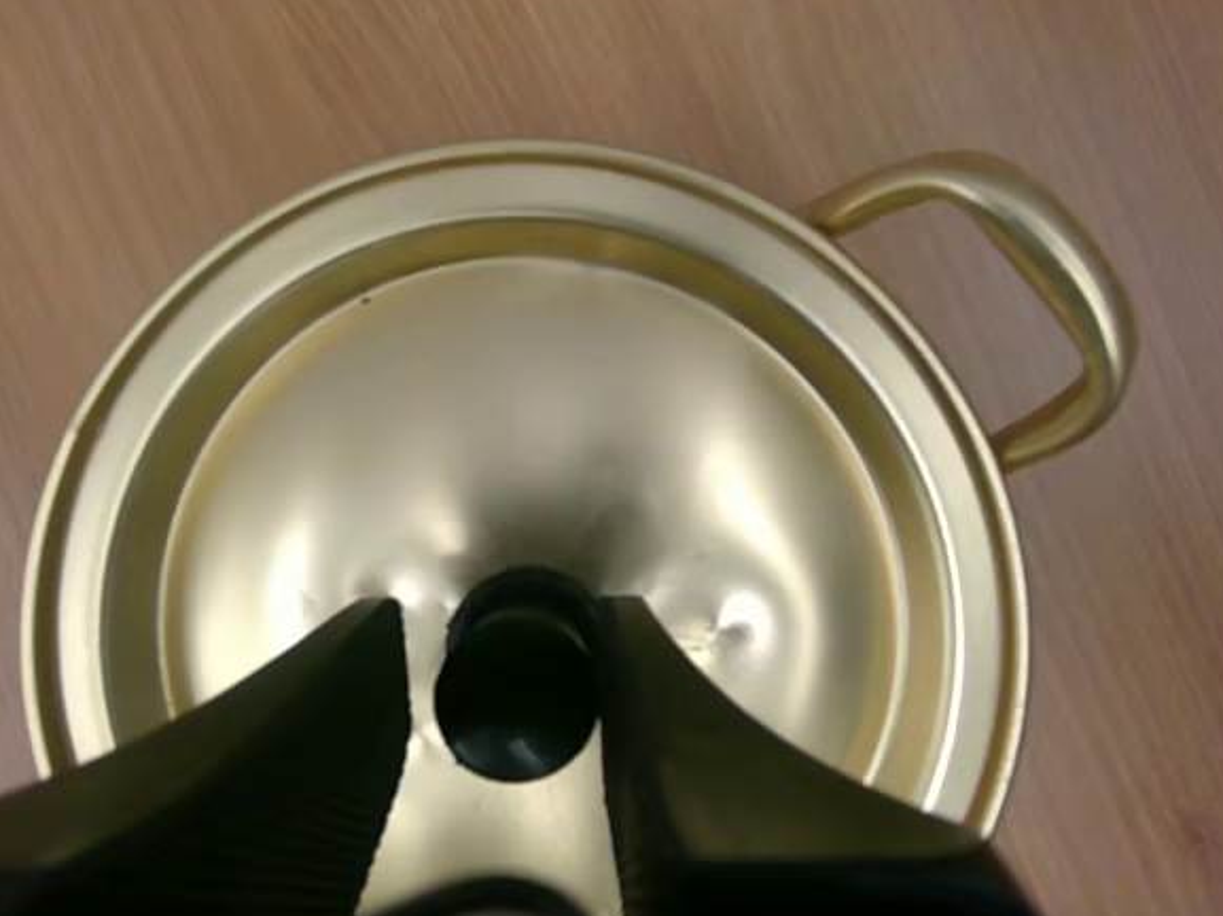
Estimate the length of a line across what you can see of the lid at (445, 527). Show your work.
Physical size ≈ 16.9 cm
Endpoints: (39, 527), (1012, 527)
Apparent size = 1012 − 39 = 973 px
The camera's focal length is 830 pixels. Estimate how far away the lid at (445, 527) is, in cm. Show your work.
Distance from the camera = focal length × physical size / apparent size = 830 × 16.9 / 973 = 14.4 cm
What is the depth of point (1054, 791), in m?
0.21
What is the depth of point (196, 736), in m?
0.08
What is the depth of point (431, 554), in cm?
14.3
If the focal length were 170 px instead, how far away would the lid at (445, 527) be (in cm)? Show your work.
Distance from the camera = focal length × physical size / apparent size = 170 × 16.9 / 973 = 3.0 cm
